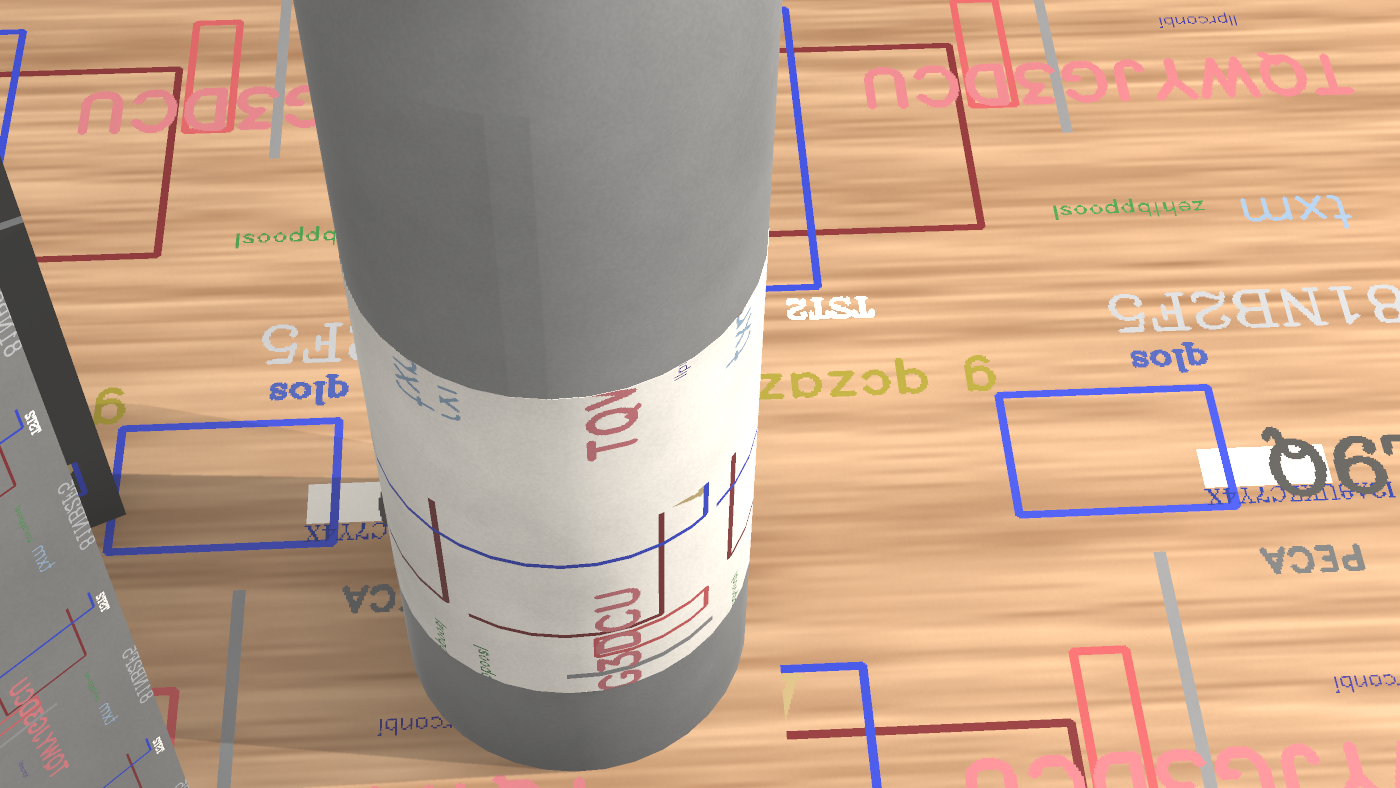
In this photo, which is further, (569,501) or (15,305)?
(15,305)

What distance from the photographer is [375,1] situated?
359 mm

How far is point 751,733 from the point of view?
55.2 centimetres

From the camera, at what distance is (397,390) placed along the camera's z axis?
44.0cm

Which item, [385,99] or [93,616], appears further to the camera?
[93,616]

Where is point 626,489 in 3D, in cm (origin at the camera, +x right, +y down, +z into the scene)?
(-1.5, 2.0, 45.0)

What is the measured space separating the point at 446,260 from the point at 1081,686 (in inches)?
9.55

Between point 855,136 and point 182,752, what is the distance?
27.9 centimetres

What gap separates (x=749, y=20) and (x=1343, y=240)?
338 mm

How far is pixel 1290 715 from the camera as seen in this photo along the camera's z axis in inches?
21.95

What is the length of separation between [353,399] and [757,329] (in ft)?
0.639

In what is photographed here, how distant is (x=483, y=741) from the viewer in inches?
21.46

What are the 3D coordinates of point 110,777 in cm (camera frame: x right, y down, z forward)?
(-12.0, 7.8, 44.3)

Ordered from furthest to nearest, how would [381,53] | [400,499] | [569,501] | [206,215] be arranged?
[206,215], [400,499], [569,501], [381,53]

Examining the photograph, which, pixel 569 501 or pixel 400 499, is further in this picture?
pixel 400 499

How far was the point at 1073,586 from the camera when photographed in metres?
0.580

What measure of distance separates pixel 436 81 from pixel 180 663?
0.253 m

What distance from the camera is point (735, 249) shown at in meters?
0.415

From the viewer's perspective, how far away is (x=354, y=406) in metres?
0.612

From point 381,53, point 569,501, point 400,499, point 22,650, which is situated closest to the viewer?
point 381,53

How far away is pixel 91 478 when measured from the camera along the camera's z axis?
571 mm

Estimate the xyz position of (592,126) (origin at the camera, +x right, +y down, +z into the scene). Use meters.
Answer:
(-0.018, -0.045, 0.363)

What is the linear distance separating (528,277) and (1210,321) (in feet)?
0.990
